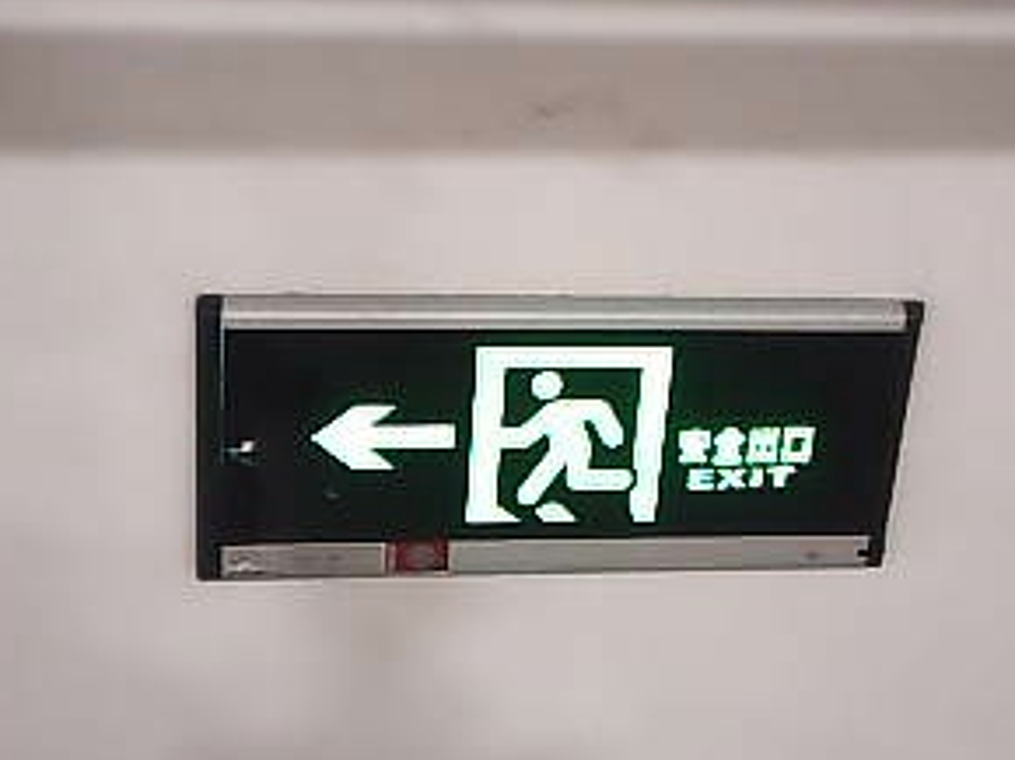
Q1. How much does the exit sign measure along its longest side, in mm?
A1. 365

Q2. Estimate depth: the exit sign. Use mm.
A2. 850

